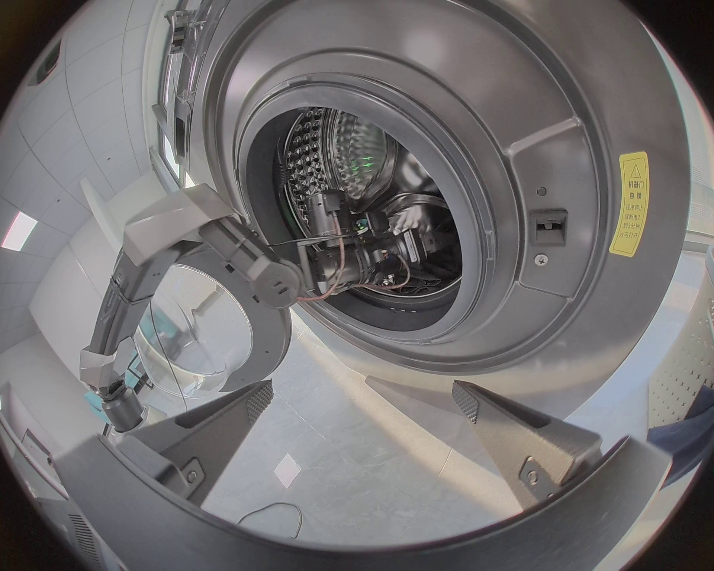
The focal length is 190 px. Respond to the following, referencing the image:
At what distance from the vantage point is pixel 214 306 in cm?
30.9

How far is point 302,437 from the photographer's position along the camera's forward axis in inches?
19.82

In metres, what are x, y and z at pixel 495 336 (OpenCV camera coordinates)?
(0.129, 0.049, 0.153)

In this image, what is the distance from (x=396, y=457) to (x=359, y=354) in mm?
280

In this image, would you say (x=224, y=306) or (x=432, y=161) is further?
(x=224, y=306)

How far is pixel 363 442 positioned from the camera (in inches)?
16.82

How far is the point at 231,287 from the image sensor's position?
1.058ft

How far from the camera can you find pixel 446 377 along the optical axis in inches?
10.30

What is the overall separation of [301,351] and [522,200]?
0.910 metres

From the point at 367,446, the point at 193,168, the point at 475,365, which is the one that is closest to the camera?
the point at 475,365

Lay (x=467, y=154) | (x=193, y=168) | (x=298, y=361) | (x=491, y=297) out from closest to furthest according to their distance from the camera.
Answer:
(x=467, y=154) < (x=491, y=297) < (x=193, y=168) < (x=298, y=361)

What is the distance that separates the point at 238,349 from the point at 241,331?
45 mm

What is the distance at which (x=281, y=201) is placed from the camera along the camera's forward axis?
294mm

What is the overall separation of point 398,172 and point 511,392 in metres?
0.435

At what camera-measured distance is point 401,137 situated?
88 mm

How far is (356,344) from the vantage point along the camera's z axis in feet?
1.227

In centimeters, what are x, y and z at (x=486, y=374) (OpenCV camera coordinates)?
(15.6, 10.9, 19.5)

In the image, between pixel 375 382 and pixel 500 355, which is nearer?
pixel 500 355

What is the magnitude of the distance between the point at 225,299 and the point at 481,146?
413 millimetres

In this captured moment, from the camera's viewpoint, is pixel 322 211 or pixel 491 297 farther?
pixel 322 211

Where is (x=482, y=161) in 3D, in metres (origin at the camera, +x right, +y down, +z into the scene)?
(0.064, -0.063, 0.078)

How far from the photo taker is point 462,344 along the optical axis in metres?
0.191

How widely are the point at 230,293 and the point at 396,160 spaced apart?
0.421 metres
